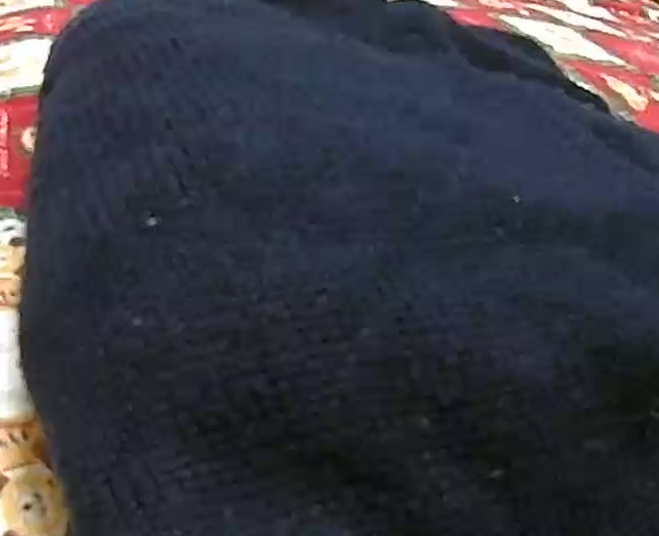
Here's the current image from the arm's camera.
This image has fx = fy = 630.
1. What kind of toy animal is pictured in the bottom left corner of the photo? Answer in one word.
Bear
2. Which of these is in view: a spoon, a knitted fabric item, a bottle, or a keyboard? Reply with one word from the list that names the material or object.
Fabric
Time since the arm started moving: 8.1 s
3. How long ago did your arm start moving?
8.1 seconds
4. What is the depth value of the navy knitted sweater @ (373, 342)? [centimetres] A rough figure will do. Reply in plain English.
Close to 10cm.
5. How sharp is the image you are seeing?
Soft and somewhat blurry
